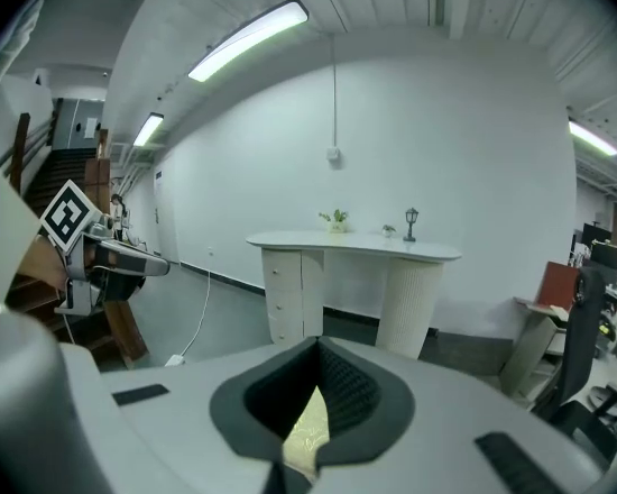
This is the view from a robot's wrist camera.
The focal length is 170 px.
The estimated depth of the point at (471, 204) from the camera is 80.1 centimetres.
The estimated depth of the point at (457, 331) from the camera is 89.8 centimetres.
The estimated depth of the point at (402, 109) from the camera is 90.8 centimetres.
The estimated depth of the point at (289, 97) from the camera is 129.5 centimetres.
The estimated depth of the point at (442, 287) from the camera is 94.5 centimetres.
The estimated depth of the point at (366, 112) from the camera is 103.4 centimetres.
